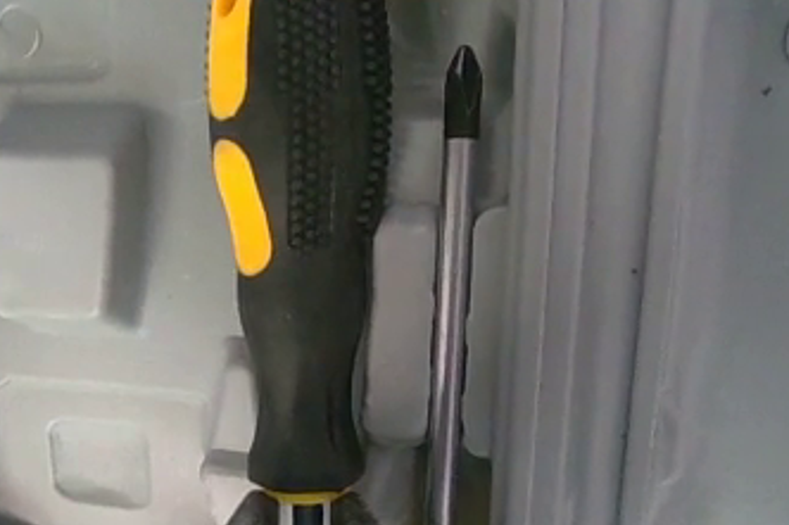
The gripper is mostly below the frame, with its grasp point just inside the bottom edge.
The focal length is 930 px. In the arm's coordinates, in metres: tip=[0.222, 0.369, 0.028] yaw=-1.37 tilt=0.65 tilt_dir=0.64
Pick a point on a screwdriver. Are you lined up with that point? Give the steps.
Screwdriver: at (298, 39)
Where the gripper would land, going straight down: (302, 505)
Error right in the image ≈ 0.002 m
Error up in the image ≈ 0.070 m
Image right, in the arm's axes = (cos(yaw), sin(yaw)) = (cos(-1.37), sin(-1.37)) = (0.199, -0.980)
Image up, in the arm's axes = (-sin(yaw), cos(yaw)) = (0.980, 0.199)
Move = error right × image right + error up × image up = 0.002 × (0.199, -0.980) + 0.070 × (0.980, 0.199) = (0.069, 0.012) m
Goal = tip + move = (0.222, 0.369) + (0.069, 0.012) = (0.291, 0.381) m
Length of the move = √(0.069² + 0.012²) = 0.070 m
Lined up (within 0.02 m)? 0.070 ≥ 0.02, so no
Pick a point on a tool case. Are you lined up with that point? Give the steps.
Tool case: at (768, 388)
Where the gripper would land, going straight down: (302, 505)
Error right in the image ≈ 0.068 m
Error up in the image ≈ 0.022 m
Image right, in the arm's axes = (cos(yaw), sin(yaw)) = (cos(-1.37), sin(-1.37)) = (0.199, -0.980)
Image up, in the arm's axes = (-sin(yaw), cos(yaw)) = (0.980, 0.199)
Move = error right × image right + error up × image up = 0.068 × (0.199, -0.980) + 0.022 × (0.980, 0.199) = (0.035, -0.062) m
Goal = tip + move = (0.222, 0.369) + (0.035, -0.062) = (0.257, 0.307) m
Length of the move = √(0.035² + (-0.062)²) = 0.071 m
Lined up (within 0.02 m)? 0.071 ≥ 0.02, so no
